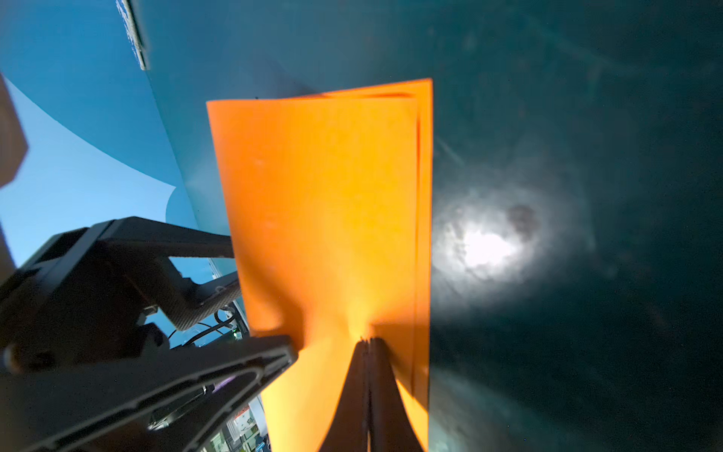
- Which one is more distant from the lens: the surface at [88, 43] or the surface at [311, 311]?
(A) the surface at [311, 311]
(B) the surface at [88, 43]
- B
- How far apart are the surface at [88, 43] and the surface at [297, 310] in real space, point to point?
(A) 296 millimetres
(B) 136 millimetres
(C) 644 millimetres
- C
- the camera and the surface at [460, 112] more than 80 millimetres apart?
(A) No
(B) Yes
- A
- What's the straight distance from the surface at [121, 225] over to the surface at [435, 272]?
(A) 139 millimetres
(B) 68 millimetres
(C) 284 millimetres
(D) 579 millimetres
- A
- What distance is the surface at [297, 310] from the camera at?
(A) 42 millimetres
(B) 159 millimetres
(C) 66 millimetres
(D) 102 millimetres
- D
